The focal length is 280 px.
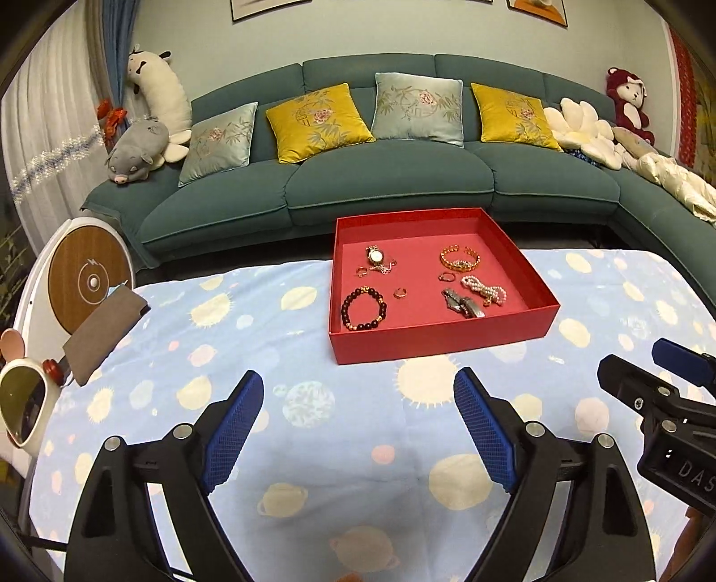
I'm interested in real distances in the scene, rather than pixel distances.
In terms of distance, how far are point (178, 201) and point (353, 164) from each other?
0.727m

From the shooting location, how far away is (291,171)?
940 millimetres

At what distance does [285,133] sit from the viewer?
40.61 inches

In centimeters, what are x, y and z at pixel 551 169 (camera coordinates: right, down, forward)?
(72.4, -49.7, 77.9)

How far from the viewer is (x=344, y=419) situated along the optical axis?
234 millimetres

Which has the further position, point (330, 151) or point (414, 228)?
point (330, 151)

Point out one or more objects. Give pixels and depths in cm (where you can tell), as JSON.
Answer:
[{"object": "silver watch", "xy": [463, 306], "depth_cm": 30.4}, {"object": "dark bead bracelet", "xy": [362, 308]}, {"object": "brown pouch", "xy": [104, 334]}, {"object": "gold bangle", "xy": [458, 259]}, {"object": "gold watch", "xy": [374, 257], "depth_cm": 39.3}, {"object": "shallow red tray", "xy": [430, 341], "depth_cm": 25.7}]

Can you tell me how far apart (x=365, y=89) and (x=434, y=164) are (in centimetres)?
70.9

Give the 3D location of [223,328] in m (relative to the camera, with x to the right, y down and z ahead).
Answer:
(-0.180, 0.037, 0.336)

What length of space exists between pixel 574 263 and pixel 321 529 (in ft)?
1.621

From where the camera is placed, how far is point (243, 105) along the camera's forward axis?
1.056 metres

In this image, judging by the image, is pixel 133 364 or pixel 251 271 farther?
pixel 251 271

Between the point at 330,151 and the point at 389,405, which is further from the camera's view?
the point at 330,151

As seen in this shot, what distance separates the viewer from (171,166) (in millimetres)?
1065

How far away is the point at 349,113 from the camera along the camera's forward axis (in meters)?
1.041

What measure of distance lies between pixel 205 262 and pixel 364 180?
0.944 meters

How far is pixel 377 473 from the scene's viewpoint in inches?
7.58

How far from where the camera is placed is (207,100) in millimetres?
1125
